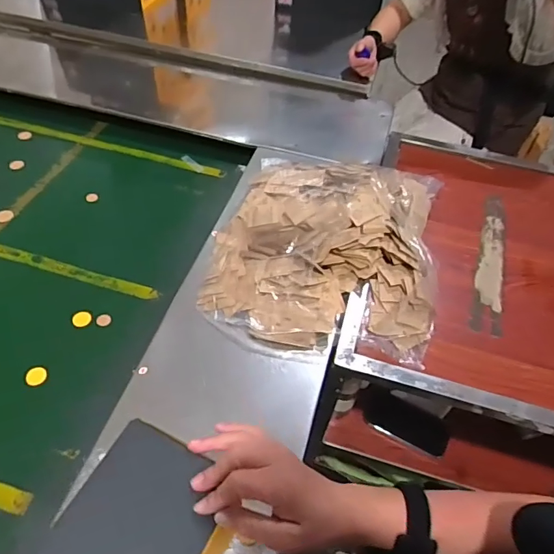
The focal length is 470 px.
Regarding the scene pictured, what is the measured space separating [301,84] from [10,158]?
0.736 m

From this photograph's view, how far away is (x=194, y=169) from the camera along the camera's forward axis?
1.060 meters

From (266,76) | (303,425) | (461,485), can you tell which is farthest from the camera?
(266,76)

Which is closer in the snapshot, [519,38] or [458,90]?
[519,38]

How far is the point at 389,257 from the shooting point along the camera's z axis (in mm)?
791

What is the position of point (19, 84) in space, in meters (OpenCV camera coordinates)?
(-0.634, -0.475, 1.152)

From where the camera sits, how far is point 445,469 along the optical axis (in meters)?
0.922

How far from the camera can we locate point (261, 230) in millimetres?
777

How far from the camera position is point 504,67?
107.3 cm

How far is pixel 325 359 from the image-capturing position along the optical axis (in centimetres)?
70.9

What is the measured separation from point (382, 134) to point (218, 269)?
55.4 cm

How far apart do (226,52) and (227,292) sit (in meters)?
1.540

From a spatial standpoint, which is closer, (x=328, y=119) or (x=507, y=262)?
(x=507, y=262)

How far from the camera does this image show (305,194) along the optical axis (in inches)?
32.85

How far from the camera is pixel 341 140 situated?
1.167m

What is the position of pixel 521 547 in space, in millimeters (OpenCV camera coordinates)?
(191, 211, 365)

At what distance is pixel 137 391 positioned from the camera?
0.679m

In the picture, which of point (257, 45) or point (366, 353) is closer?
point (366, 353)

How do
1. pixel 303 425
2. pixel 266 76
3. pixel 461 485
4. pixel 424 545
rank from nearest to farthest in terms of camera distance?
pixel 424 545, pixel 303 425, pixel 461 485, pixel 266 76

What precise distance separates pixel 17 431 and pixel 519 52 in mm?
1182

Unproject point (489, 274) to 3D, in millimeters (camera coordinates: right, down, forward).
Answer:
(362, -4, 797)

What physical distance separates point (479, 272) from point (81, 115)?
3.294ft

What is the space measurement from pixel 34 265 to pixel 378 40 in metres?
0.980
